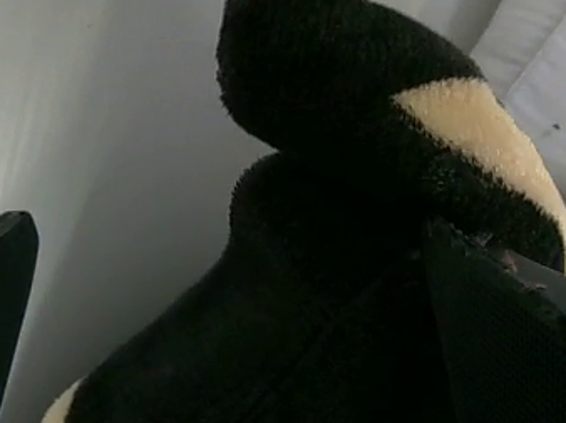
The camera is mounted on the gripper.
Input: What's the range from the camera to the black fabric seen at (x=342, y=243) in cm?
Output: approximately 15.9 cm
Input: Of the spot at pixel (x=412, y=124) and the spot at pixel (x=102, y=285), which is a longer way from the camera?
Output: the spot at pixel (x=102, y=285)
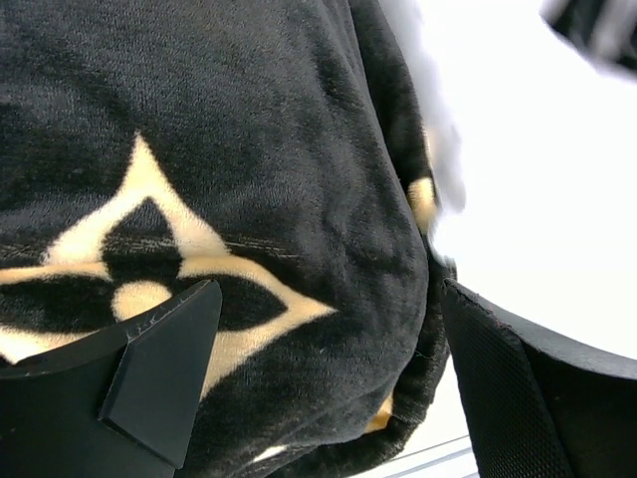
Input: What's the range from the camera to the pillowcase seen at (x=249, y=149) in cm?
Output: approximately 17.2 cm
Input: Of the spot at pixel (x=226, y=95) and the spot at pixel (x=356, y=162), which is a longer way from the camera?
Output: the spot at pixel (x=356, y=162)
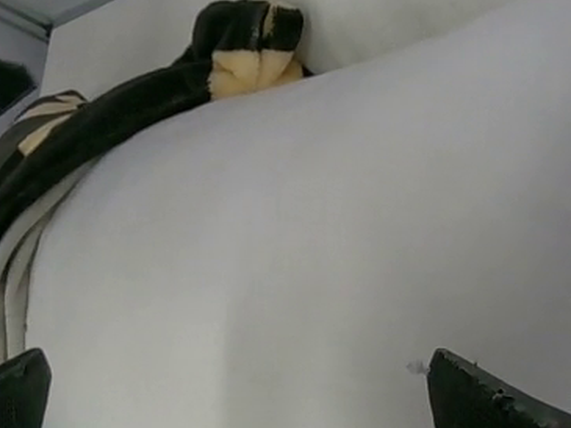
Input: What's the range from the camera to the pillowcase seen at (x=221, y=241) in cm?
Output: approximately 25.6 cm
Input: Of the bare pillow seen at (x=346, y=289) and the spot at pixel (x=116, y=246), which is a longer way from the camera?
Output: the spot at pixel (x=116, y=246)
